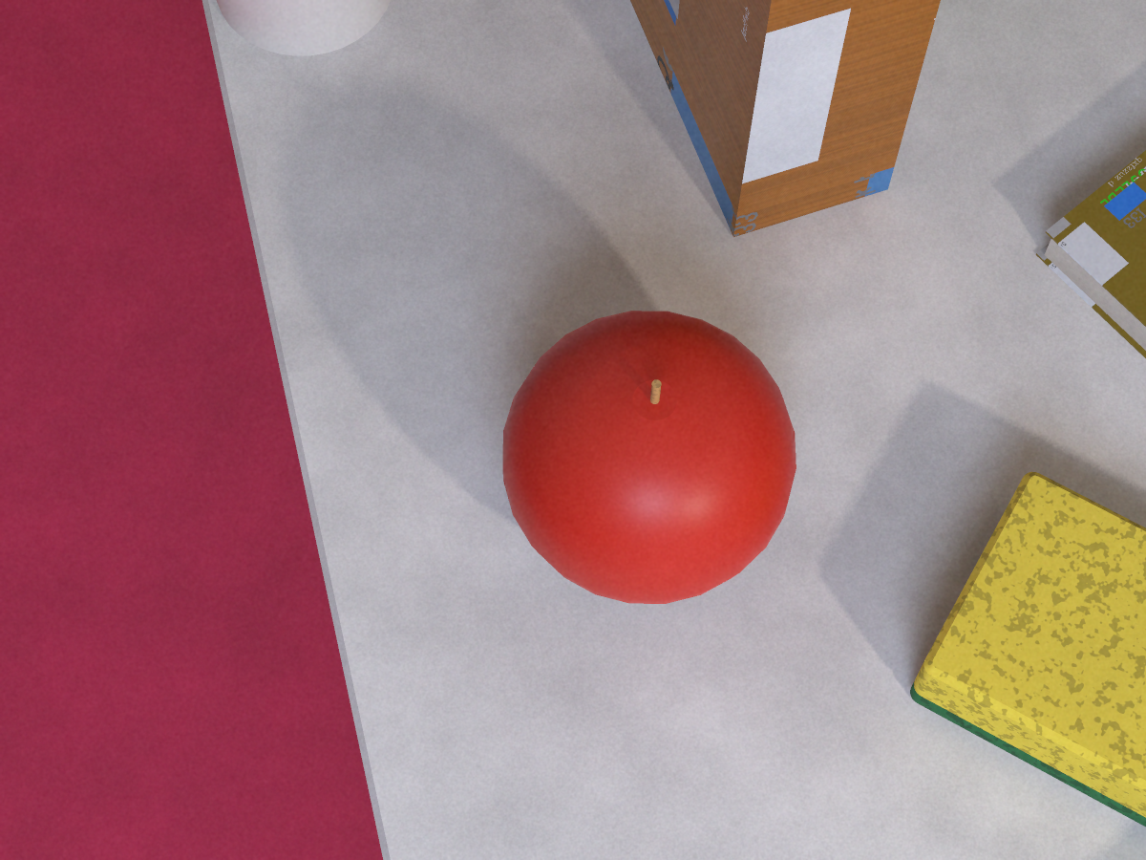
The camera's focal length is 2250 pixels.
Of the point at 976,681 and the point at 50,51, the one sitting further away is the point at 50,51.
In the real scene, the point at 929,802 and the point at 817,136 are separated by 7.8 inches, point to point.
The Euclidean distance from the point at 776,55 to the point at 594,188 measures 4.5 inches.
The estimated depth of the point at 732,31 from the camera is 25.1 inches.
